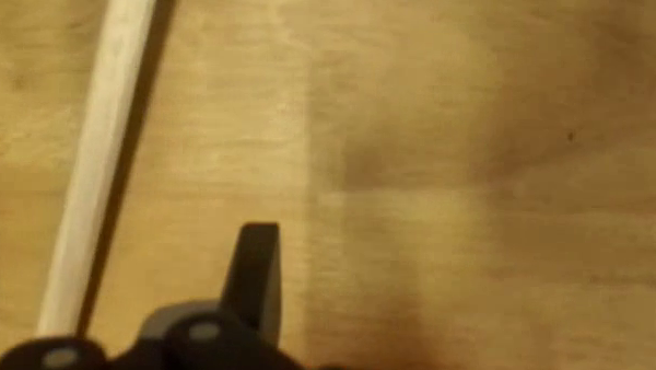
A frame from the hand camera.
Depth estimate for the point at 304,80, please.
A) 20.8 cm B) 13.5 cm
Answer:
A)
Camera-to-point at 424,220 range?
A) 42.4 cm B) 21.0 cm
Answer:
B)
Are the camera and the point at 72,53 less than 13 cm apart?
A) No B) Yes
Answer:
A)
Let me know the depth of the point at 309,76.
A) 5.1 cm B) 8.1 cm C) 13.0 cm D) 20.8 cm
Answer:
D)
Camera-to-point at 213,79 range?
A) 14.5 cm B) 21.4 cm
Answer:
B)
